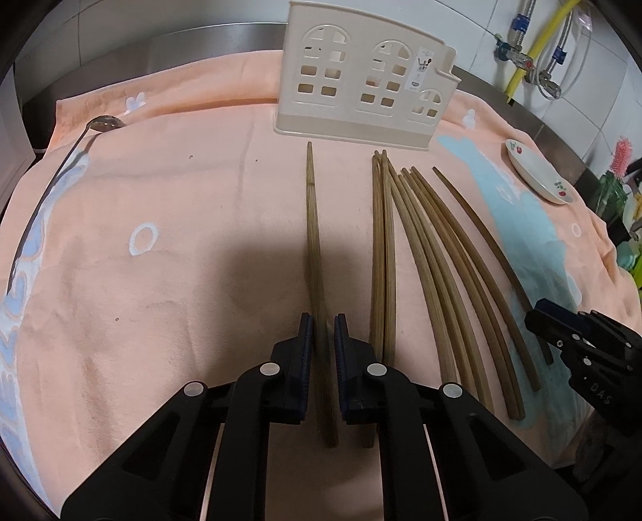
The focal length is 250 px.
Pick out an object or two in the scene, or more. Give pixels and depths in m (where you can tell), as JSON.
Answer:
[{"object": "metal spoon", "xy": [105, 123]}, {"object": "peach towel", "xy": [161, 200], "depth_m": 0.153}, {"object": "cream utensil holder", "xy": [364, 83], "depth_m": 0.190}]

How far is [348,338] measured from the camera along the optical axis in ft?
0.329

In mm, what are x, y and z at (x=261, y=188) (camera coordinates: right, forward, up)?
(-47, 178, 53)

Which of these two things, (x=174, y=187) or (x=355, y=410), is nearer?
(x=355, y=410)

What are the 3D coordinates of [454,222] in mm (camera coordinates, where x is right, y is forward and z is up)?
(116, 196, 32)

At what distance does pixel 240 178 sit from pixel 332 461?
0.197 meters

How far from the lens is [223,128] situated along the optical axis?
21.9cm

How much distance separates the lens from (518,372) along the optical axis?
0.128 meters

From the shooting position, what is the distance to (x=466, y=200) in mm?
229

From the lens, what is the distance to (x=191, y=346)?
0.354 feet

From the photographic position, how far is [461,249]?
0.591ft

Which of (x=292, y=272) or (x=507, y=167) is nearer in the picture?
(x=292, y=272)

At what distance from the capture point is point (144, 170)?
166mm

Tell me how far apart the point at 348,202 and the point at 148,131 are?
0.239 meters

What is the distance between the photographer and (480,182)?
0.265m

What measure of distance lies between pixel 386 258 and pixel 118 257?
182 mm

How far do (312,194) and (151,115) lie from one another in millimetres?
249

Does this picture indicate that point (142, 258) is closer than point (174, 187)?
Yes
